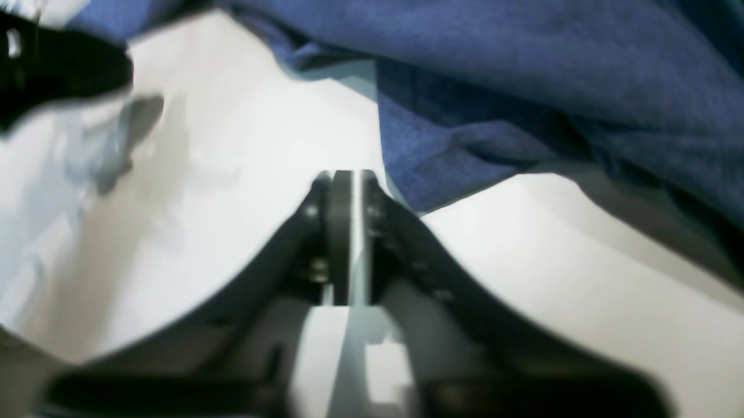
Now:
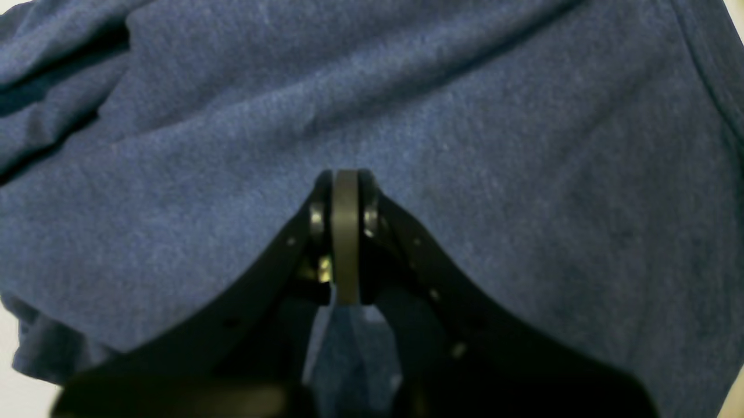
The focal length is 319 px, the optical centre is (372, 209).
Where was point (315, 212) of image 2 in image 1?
on the gripper
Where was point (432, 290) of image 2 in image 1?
on the gripper
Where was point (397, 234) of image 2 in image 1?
on the gripper
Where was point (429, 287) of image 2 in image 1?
on the gripper
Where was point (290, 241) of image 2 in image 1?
on the gripper
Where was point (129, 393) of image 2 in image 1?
on the gripper
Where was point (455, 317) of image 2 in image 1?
on the gripper
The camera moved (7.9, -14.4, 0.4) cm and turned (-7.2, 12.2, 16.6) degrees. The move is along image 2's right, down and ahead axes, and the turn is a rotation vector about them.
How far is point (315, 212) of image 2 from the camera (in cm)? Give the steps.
Match in image 1: it moves with the camera, so can't triangulate
Depth ≈ 9.0 cm
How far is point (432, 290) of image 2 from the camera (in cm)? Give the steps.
Match in image 1: it moves with the camera, so can't triangulate
Depth ≈ 6.5 cm
